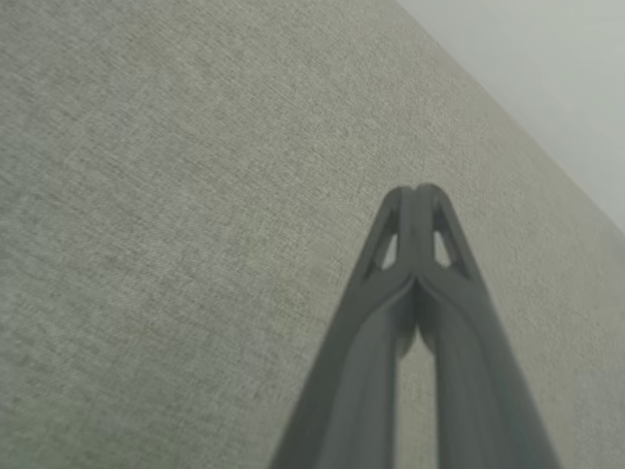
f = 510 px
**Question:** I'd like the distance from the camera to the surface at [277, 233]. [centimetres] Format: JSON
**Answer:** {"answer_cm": 21.7}

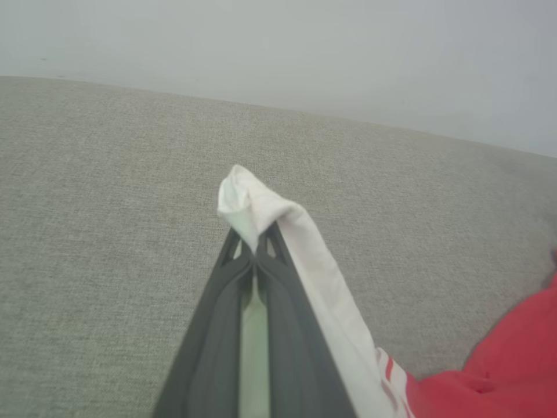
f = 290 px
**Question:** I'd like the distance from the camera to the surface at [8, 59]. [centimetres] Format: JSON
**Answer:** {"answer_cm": 47.9}

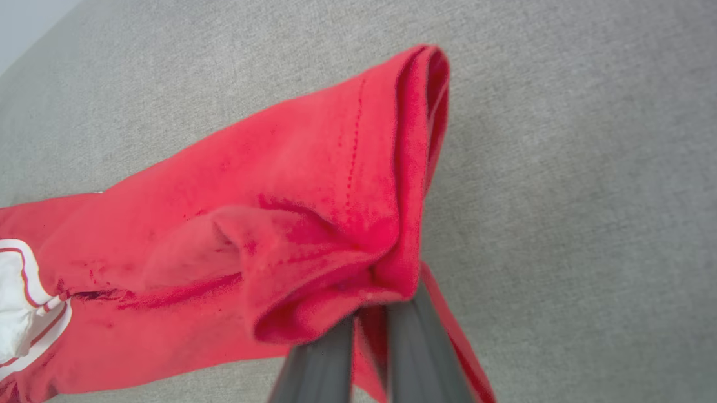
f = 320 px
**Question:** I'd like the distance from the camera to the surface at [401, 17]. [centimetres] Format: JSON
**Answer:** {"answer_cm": 17.8}

